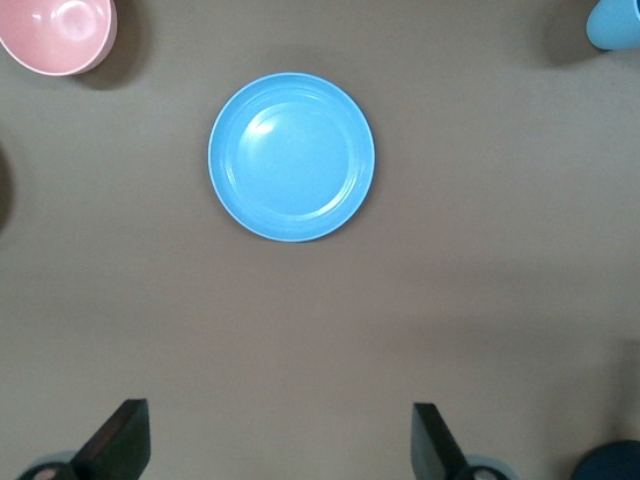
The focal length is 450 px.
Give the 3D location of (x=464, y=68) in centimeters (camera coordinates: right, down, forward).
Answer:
(17.1, -20.3, 53.4)

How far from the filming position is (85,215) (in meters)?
0.579

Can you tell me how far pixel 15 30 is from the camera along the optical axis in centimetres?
50.8

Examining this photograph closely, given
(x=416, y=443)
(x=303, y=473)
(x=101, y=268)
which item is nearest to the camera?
(x=416, y=443)

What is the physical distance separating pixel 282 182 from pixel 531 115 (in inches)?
12.22

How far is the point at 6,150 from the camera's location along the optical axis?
56.8cm

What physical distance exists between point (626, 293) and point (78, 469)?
0.649 m

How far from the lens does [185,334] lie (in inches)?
23.67

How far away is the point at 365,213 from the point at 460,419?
314mm

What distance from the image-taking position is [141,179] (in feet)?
1.866

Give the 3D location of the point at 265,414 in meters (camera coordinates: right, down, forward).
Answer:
(-0.076, 0.244, 0.617)

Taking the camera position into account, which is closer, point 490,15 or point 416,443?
point 416,443

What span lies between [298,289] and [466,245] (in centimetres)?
22.3

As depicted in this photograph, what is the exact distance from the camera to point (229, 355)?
0.604 meters

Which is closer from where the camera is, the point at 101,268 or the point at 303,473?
the point at 101,268

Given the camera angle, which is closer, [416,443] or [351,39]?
[416,443]

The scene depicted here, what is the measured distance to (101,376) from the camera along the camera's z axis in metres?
0.616

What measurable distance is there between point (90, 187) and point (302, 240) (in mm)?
283

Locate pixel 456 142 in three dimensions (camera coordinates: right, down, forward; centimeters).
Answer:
(16.6, -11.8, 54.9)

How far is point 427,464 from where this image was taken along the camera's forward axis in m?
0.126

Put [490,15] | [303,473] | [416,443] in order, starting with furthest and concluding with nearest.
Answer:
[303,473] → [490,15] → [416,443]

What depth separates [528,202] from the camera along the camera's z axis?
0.558 meters

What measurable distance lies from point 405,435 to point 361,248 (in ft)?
0.896
